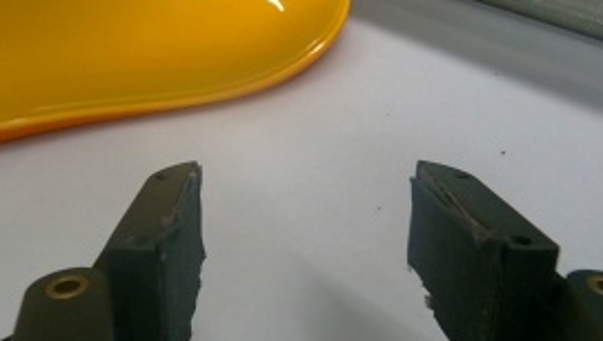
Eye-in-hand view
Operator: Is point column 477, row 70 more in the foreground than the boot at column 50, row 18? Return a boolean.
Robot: False
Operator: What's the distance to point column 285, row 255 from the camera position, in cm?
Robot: 14.5 cm.
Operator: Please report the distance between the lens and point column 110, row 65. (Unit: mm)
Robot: 166 mm.
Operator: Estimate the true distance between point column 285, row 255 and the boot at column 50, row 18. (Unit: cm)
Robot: 11.2 cm.
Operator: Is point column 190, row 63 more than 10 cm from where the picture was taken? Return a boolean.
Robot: True
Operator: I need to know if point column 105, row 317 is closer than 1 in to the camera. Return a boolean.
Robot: False
